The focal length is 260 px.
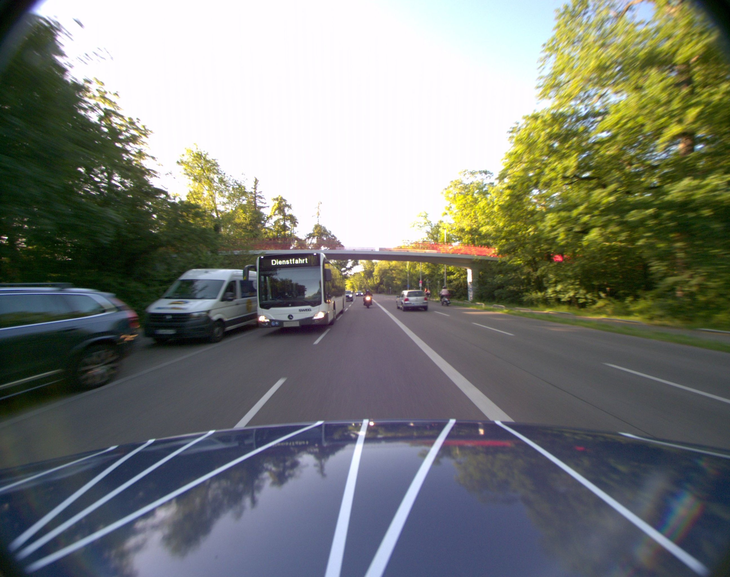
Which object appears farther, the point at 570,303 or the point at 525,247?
the point at 525,247

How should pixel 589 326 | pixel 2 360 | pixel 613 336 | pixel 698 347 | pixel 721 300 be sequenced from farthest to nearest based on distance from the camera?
pixel 721 300 → pixel 589 326 → pixel 613 336 → pixel 698 347 → pixel 2 360

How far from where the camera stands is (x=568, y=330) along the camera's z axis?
9.05 meters

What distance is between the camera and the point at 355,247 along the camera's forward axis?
32.0m

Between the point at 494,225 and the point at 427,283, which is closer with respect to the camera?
the point at 494,225

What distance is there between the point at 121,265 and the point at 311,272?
8.31 meters

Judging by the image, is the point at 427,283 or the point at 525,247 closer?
the point at 525,247

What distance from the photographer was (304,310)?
9.05m

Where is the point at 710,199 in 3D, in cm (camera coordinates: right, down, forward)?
(1097, -291, 817)

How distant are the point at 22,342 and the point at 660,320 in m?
19.1

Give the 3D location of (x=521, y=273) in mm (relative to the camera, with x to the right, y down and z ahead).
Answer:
(13078, -1474, 21581)

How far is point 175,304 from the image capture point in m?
8.03

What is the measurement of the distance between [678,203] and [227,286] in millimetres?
16715

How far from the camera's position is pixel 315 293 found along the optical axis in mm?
10060

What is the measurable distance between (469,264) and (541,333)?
2337 cm

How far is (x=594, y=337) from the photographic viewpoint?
7812mm

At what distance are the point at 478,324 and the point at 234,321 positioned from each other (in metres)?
9.85

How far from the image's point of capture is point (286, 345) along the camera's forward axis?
810cm

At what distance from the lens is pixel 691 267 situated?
9983mm

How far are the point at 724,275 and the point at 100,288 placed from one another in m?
23.0

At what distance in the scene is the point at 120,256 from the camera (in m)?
10.1

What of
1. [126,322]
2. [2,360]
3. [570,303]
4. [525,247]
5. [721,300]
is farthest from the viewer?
[525,247]

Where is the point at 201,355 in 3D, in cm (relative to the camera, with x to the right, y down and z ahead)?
(-468, 180, 726)
